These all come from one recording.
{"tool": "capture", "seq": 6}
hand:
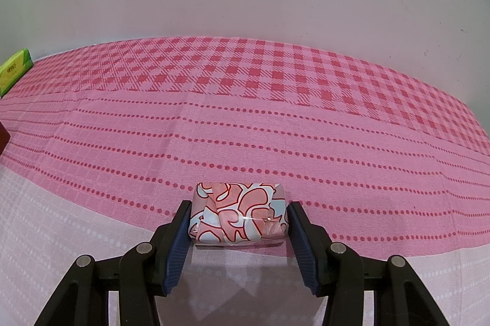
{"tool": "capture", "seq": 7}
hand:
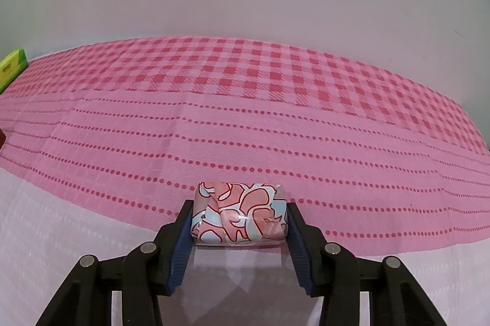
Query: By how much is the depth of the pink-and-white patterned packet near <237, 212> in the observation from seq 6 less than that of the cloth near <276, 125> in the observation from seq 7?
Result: 72 mm
